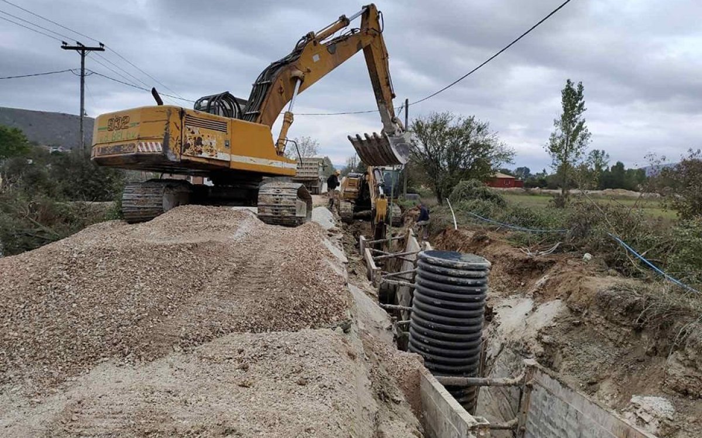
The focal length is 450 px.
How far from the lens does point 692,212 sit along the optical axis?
26.2 feet

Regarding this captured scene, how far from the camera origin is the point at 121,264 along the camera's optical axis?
401 cm

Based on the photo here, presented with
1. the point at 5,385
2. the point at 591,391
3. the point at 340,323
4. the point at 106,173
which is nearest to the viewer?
the point at 5,385

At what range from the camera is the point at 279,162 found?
7.37 meters

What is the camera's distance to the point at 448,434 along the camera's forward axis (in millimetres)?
3637

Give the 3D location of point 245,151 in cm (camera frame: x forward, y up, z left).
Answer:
(684, 102, 159)

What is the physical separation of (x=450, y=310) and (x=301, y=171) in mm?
16956

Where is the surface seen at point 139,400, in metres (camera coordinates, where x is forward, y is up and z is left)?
(2.59, -1.04, 1.21)

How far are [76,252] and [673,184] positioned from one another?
9664 mm

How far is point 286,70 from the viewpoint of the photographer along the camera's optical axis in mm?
7953

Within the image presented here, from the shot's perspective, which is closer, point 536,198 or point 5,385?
point 5,385

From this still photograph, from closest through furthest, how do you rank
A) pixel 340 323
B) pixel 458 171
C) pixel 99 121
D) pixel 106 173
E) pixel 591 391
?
1. pixel 340 323
2. pixel 591 391
3. pixel 99 121
4. pixel 106 173
5. pixel 458 171

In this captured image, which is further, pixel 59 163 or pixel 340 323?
pixel 59 163

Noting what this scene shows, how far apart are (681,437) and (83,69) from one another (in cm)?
2616

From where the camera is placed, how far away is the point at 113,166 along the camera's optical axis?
703 cm

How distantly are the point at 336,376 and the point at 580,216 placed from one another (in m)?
6.76

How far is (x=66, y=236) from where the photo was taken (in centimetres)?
972

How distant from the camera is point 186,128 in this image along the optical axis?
6.21 meters

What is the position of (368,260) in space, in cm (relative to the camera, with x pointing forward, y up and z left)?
(968, -89, -38)

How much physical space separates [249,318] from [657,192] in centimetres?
801

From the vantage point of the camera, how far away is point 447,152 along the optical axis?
21.5 metres

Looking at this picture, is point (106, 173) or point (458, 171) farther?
point (458, 171)

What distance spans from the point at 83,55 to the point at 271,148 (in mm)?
20212
